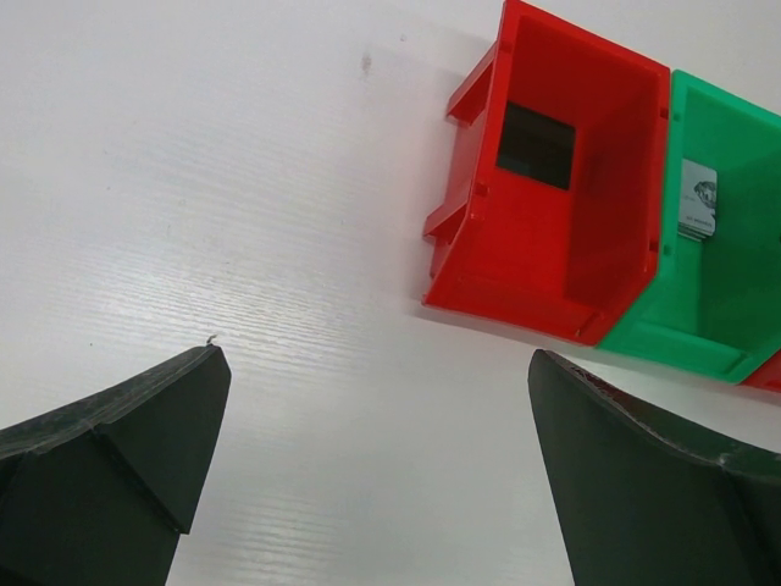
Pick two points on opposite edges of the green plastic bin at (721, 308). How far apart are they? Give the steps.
True size ≈ 18.5 cm
Edge pixels: (693, 371), (764, 110)
Size in the image = √((764 - 693)² + (371 - 110)²) = 270 px
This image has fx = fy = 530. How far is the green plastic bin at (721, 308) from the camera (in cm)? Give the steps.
Distance = focal length × true size / size in the image = 530 × 18.5 / 270 = 36.3 cm
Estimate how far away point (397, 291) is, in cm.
33.7
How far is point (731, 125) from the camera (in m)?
0.365
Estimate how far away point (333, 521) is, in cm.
30.3
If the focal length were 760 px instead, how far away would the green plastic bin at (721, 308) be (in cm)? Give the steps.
Distance = focal length × true size / size in the image = 760 × 18.5 / 270 = 52.1 cm
